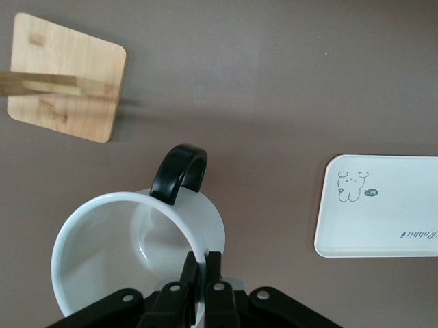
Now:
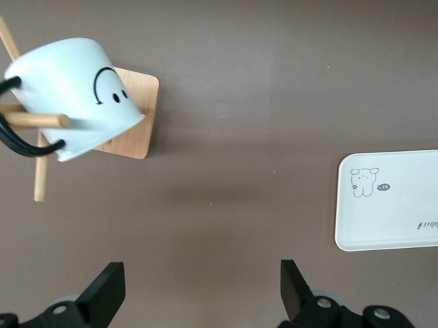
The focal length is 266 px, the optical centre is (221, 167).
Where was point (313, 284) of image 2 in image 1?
[287, 289]
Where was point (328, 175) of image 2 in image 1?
[313, 175]
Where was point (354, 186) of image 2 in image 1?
[340, 190]
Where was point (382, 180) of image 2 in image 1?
[371, 185]
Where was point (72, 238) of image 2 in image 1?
[21, 227]
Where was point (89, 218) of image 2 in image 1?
[41, 206]
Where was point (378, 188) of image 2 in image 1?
[366, 193]
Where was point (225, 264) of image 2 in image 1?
hidden
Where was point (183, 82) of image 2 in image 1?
[156, 56]
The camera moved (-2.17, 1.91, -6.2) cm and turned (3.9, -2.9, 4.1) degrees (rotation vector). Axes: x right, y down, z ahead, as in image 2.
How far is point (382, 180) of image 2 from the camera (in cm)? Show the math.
Same point in image 1: (371, 185)
Lens distortion: small
With the camera's turn undone = (371, 185) rotated by (-3.9, 2.9, -4.1) degrees = (392, 192)
Parallax in y = 192 - 180 = 12 px
Pixels from centre = 192 - 167 = 25 px
Depth = (focal length · move down - pixels from centre · move ahead) / parallax = (266 · 1.91 - 25 · (-6.2)) / 12 = (508.06 - (-155)) / 12 = 663.06 / 12 = 55.3 cm
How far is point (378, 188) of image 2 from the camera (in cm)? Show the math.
Same point in image 1: (366, 193)
Lens distortion: small
With the camera's turn undone = (366, 193) rotated by (-3.9, 2.9, -4.1) degrees = (387, 201)
Parallax in y = 201 - 188 = 13 px
Pixels from centre = 201 - 167 = 34 px
Depth = (focal length · move down - pixels from centre · move ahead) / parallax = (266 · 1.91 - 34 · (-6.2)) / 13 = (508.06 - (-210.8)) / 13 = 718.86 / 13 = 55.3 cm
